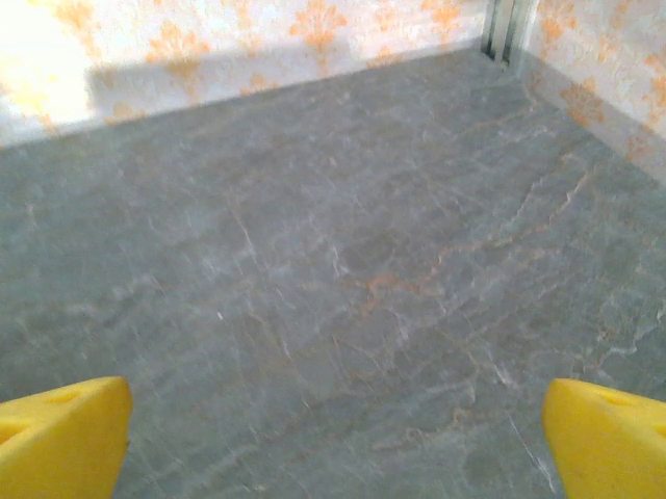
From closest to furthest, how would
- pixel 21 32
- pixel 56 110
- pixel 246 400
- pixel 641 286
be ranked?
pixel 246 400
pixel 641 286
pixel 21 32
pixel 56 110

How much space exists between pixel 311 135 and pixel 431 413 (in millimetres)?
240

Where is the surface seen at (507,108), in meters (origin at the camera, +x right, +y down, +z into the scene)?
(0.145, -0.118, 0.345)

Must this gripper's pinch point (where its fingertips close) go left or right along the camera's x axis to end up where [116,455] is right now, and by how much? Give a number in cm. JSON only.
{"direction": "left", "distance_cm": 4.9}

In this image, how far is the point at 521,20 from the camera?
1.422ft

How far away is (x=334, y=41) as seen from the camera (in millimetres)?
428

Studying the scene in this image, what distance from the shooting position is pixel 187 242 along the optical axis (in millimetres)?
266

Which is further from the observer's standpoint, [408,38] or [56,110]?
[408,38]

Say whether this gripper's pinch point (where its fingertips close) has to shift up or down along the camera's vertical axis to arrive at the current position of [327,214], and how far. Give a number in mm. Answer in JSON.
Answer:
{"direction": "up", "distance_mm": 56}

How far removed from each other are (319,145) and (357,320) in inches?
6.65

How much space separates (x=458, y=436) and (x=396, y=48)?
40.9cm

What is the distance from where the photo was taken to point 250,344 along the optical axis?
0.212 metres

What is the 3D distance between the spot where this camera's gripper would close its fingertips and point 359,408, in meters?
0.100

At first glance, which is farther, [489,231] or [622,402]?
[489,231]

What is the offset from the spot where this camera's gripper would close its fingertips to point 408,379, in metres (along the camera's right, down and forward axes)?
(0.033, 0.028, 0.099)

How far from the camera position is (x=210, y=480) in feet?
0.556

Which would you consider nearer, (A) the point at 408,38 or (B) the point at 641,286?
(B) the point at 641,286

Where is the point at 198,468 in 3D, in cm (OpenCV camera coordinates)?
(-6.0, 9.6, 17.3)

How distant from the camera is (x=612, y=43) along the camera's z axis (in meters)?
0.350

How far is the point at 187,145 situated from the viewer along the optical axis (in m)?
0.347

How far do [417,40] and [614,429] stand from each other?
1.517 ft

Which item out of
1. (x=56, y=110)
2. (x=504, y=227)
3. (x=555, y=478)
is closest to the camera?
(x=555, y=478)

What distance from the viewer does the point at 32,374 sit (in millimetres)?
210

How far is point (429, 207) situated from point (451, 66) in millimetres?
216

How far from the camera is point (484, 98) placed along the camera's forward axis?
0.361 m

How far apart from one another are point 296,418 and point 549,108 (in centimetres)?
31.9

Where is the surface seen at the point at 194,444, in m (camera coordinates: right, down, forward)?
(-0.064, 0.089, 0.180)
